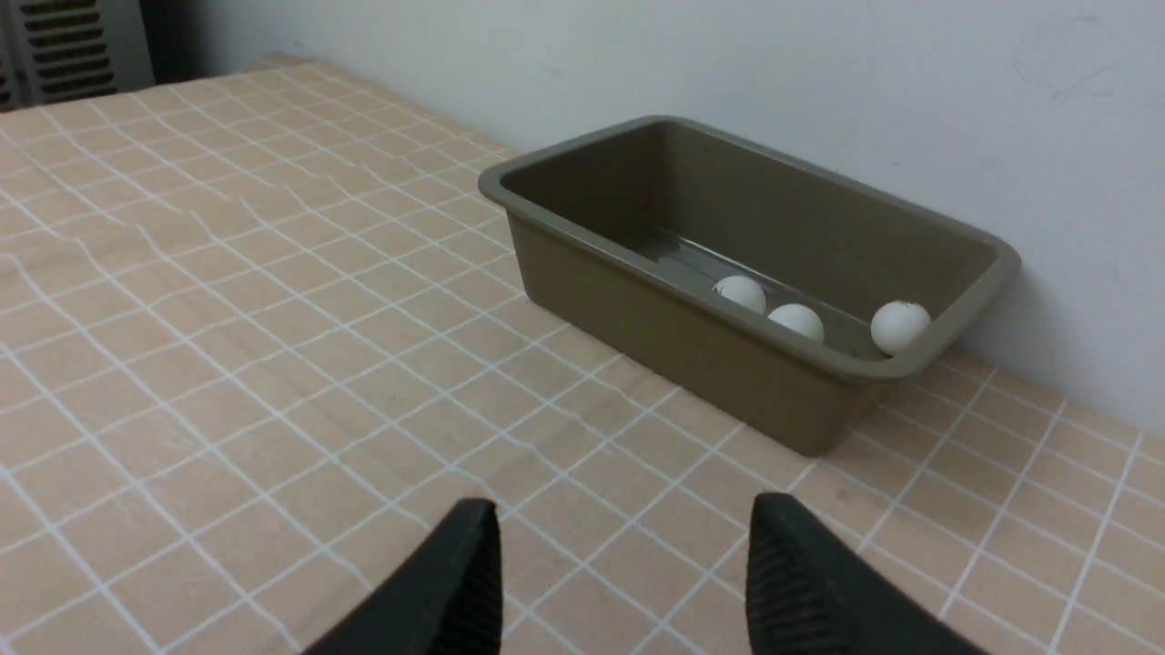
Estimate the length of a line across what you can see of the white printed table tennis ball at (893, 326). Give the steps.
Physical size ~ 3.8 cm
Endpoints: (876, 345), (916, 304)
Size in pixels = sqrt((916 - 876)**2 + (345 - 304)**2) = 57 px
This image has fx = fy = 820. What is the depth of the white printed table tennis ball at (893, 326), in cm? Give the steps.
Depth = focal length * physical size / size in pixels = 820 * 3.8 / 57 = 54.7 cm
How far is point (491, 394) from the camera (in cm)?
49.9
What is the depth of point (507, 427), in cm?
47.7
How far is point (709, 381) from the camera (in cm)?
50.1
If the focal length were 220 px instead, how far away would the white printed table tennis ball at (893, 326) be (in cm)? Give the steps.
Depth = focal length * physical size / size in pixels = 220 * 3.8 / 57 = 14.7 cm
